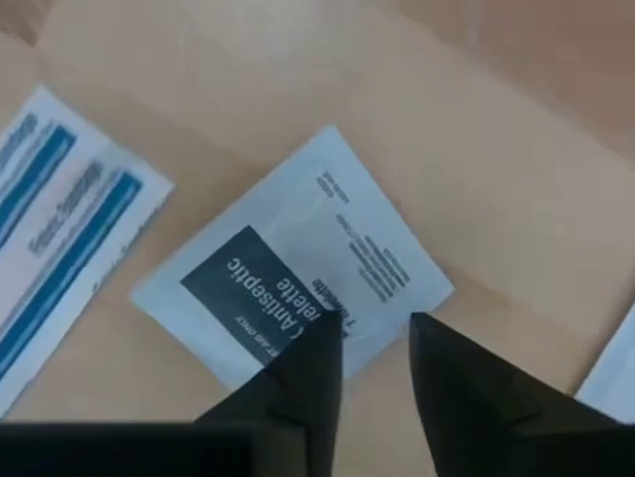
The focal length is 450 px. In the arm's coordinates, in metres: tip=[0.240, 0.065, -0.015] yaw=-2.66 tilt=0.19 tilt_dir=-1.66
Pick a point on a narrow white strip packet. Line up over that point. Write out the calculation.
Narrow white strip packet: pixel (34, 234)
Where the gripper would land: (377, 330)
Gap right in the image ≈ -0.068 m
Gap up in the image ≈ 0.026 m
Image right, in the arm's axes = (cos(yaw), sin(yaw)) = (cos(-2.66), sin(-2.66)) = (-0.886, -0.463)
Image up, in the arm's axes = (-sin(yaw), cos(yaw)) = (0.463, -0.886)
Move = gap right * image right + gap up * image up = -0.068 * (-0.886, -0.463) + 0.026 * (0.463, -0.886) = (0.072, 0.008) m
New position = tip + move = (0.240, 0.065) + (0.072, 0.008) = (0.312, 0.073) m
Distance to move = sqrt(0.072^2 + 0.008^2) = 0.072 m
Lined up already (within 0.02 m)? 0.072 >= 0.02, so no
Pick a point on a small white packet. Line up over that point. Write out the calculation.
Small white packet: pixel (309, 249)
Where the gripper would land: (377, 330)
Gap right in the image ≈ -0.017 m
Gap up in the image ≈ 0.023 m
Image right, in the arm's axes = (cos(yaw), sin(yaw)) = (cos(-2.66), sin(-2.66)) = (-0.886, -0.463)
Image up, in the arm's axes = (-sin(yaw), cos(yaw)) = (0.463, -0.886)
Move = gap right * image right + gap up * image up = -0.017 * (-0.886, -0.463) + 0.023 * (0.463, -0.886) = (0.026, -0.013) m
New position = tip + move = (0.240, 0.065) + (0.026, -0.013) = (0.266, 0.052) m
Distance to move = sqrt(0.026^2 + (-0.013)^2) = 0.029 m
Lined up already (within 0.02 m)? 0.029 >= 0.02, so no
